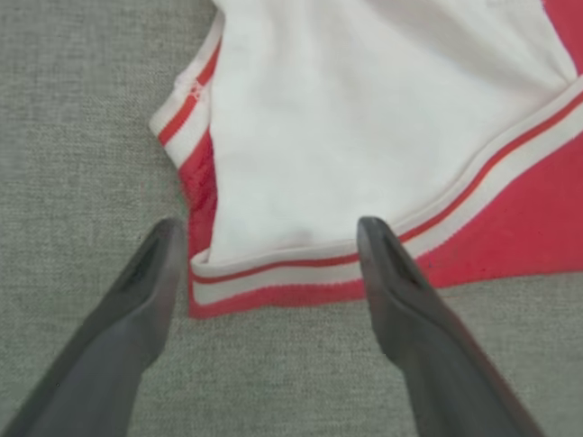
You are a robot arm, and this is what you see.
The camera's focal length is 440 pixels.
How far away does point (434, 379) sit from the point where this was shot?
7.1 cm.
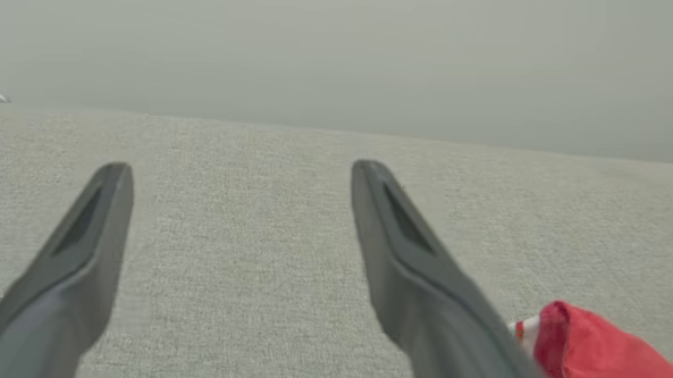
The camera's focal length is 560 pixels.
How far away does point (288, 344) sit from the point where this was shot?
29.0 cm.
